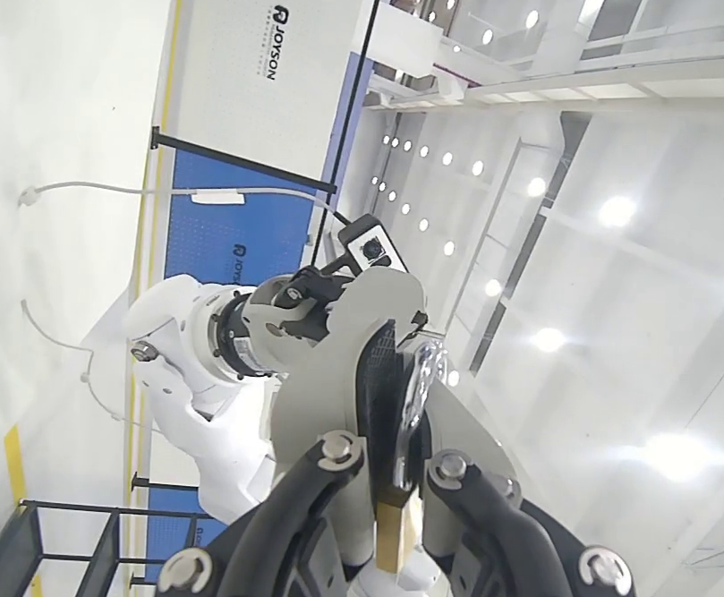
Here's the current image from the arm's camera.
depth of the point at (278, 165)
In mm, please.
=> About 3088 mm from the camera.
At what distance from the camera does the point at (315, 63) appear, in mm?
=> Maybe 2849 mm.
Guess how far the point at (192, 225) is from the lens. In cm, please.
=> Somewhere near 319.9 cm.
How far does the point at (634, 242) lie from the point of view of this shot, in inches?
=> I'd say 300.8 in.
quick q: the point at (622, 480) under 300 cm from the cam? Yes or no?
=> No.
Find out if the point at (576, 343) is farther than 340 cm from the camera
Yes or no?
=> Yes.
